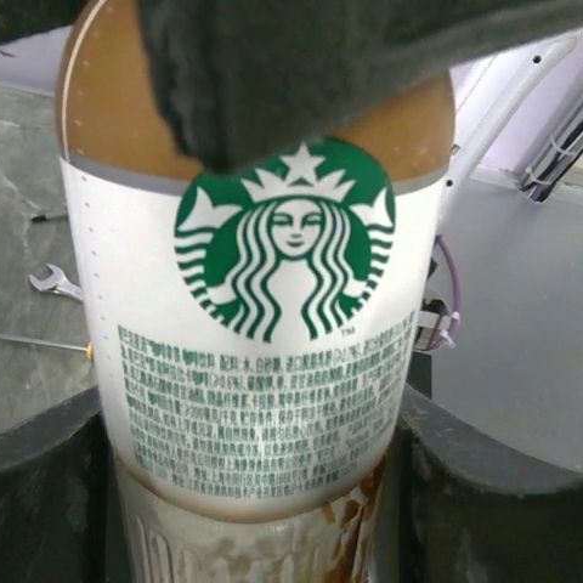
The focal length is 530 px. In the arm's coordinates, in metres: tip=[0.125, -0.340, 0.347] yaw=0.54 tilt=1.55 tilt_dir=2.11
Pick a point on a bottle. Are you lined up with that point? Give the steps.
Bottle: pixel (253, 270)
Going straight down, the gripper lands at: (203, 571)
Gap right in the picture ≈ -0.010 m, after correcting for the viewing angle (in raw pixels, the point is right of the landing spot)
Gap up in the picture ≈ -0.036 m, after correcting for the viewing angle (in raw pixels, the point is above the landing spot)
Picture right, in the arm's axes = (cos(yaw), sin(yaw)) = (cos(0.54), sin(0.54)) = (0.858, 0.514)
Picture up, in the arm's axes = (-sin(yaw), cos(yaw)) = (-0.514, 0.858)
Move = gap right × picture right + gap up × picture up = -0.010 × (0.858, 0.514) + (-0.036) × (-0.514, 0.858) = (0.010, -0.036) m
Goal = tip + move = (0.125, -0.340) + (0.010, -0.036) = (0.135, -0.376) m
Distance to move = √(0.010² + (-0.036)²) = 0.037 m
Lined up (within 0.02 m)? 0.037 ≥ 0.02, so no
